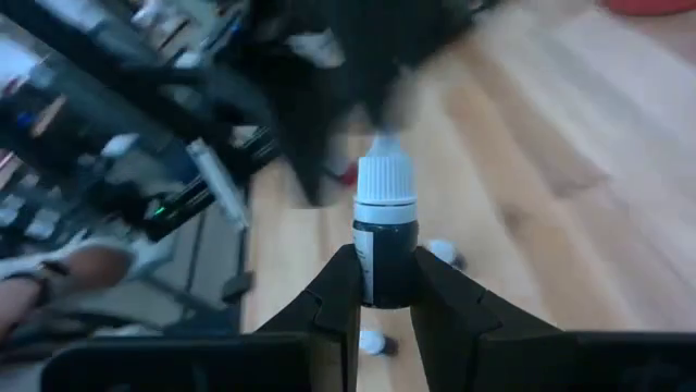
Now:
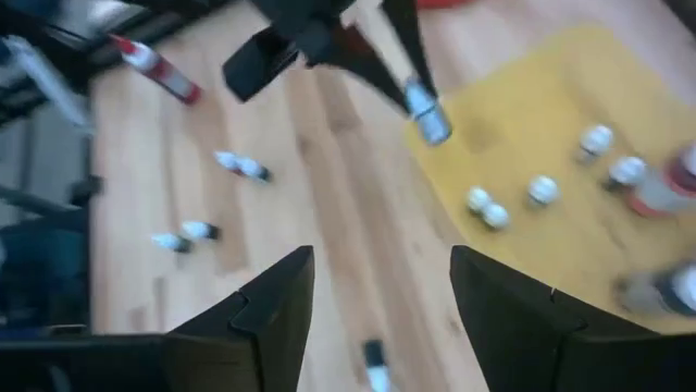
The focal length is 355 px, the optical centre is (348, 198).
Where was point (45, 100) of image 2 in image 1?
[212, 200]
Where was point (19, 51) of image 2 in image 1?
[197, 154]
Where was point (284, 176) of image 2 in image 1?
[487, 264]
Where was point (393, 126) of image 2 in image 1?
[675, 176]
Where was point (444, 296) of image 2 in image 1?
out of view
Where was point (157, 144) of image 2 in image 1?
[312, 231]
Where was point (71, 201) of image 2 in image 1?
[223, 298]
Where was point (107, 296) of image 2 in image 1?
out of view
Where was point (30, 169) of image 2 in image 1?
[196, 268]
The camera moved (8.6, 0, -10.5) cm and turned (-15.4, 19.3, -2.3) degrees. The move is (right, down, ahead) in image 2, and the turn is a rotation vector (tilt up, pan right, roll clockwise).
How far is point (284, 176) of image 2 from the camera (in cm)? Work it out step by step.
Match in image 1: (487, 264)
Lens distortion: small
Without the rotation = (487, 264) rotated by (15.4, -19.3, 2.3) degrees = (359, 169)
Shift in x = 359 - 284 = 75 px
Pixels from centre = 359 - 348 = 11 px
Depth = (focal length × move right - pixels from centre × move ahead) / shift = (355 × 8.6 - 11 × (-10.5)) / 75 = (3053 - (-115.5)) / 75 = 3168.5 / 75 = 42.2 cm
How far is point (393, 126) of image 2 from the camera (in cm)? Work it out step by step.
Match in image 1: (675, 176)
Lens distortion: small
Without the rotation = (675, 176) rotated by (15.4, -19.3, 2.3) degrees = (512, 100)
Shift in x = 512 - 393 = 119 px
Pixels from centre = 512 - 348 = 164 px
Depth = (focal length × move right - pixels from centre × move ahead) / shift = (355 × 8.6 - 164 × (-10.5)) / 119 = (3053 - (-1722)) / 119 = 4775 / 119 = 40.1 cm
